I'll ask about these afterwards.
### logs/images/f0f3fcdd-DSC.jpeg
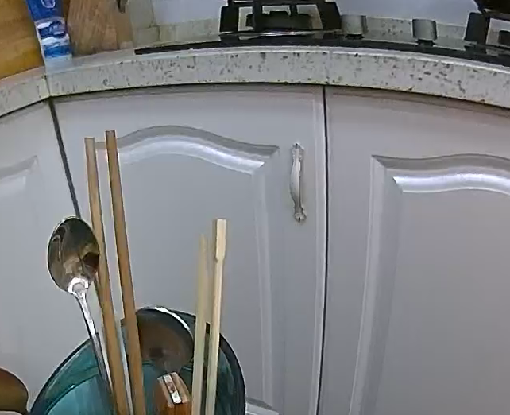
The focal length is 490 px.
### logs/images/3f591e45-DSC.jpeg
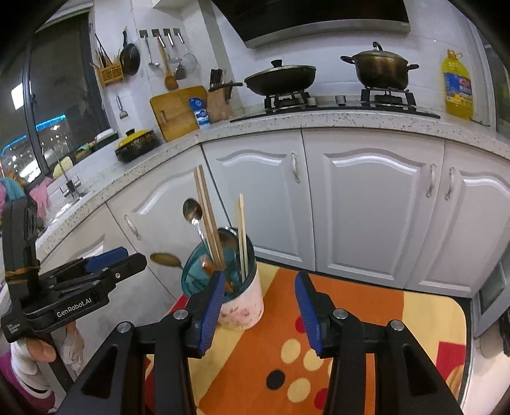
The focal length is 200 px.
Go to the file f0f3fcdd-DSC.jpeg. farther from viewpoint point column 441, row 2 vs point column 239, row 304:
point column 441, row 2
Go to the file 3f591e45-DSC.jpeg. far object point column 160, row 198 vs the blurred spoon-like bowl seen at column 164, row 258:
point column 160, row 198
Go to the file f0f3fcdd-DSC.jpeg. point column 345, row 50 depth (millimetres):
566
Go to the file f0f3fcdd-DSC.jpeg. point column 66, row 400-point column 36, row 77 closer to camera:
point column 66, row 400
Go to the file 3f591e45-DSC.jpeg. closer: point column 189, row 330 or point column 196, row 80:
point column 189, row 330
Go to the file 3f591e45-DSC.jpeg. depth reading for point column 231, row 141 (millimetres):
690
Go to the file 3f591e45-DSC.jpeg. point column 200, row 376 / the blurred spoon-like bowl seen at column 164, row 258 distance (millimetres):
206
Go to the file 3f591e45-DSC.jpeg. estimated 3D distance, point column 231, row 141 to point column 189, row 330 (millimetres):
723
